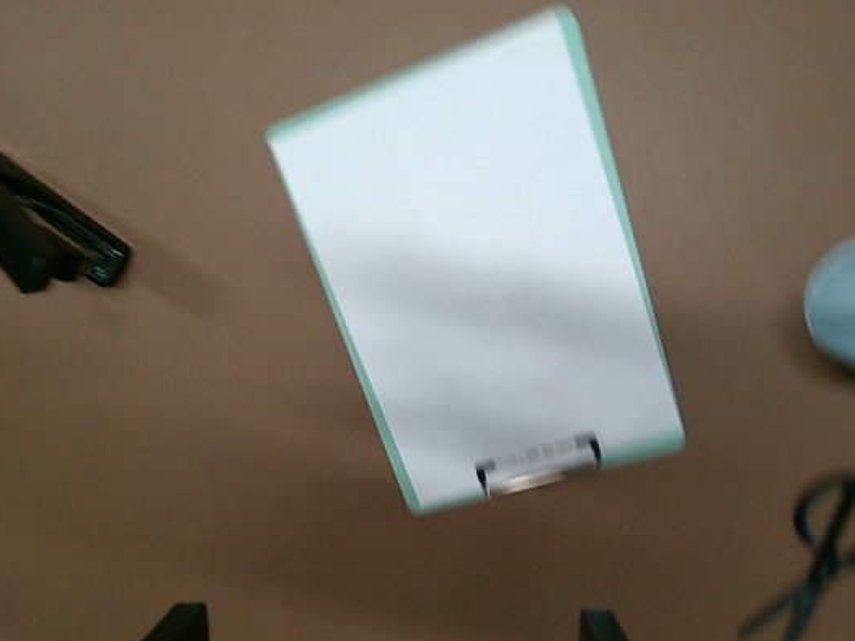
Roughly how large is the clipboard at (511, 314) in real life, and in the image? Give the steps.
True span ≈ 30.7 cm
Edges: (416, 66), (571, 471)
Span in pixels = √((571 - 416)² + (471 - 66)²) = 434 px
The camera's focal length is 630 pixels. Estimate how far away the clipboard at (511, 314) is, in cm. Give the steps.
Distance from the camera = focal length × true span / span in pixels = 630 × 30.7 / 434 = 44.6 cm
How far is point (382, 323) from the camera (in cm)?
47.3
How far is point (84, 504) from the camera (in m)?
0.559
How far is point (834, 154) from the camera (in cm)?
40.1
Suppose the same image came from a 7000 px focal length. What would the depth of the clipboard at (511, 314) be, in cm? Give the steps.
Distance from the camera = focal length × true span / span in pixels = 7000 × 30.7 / 434 = 495.2 cm
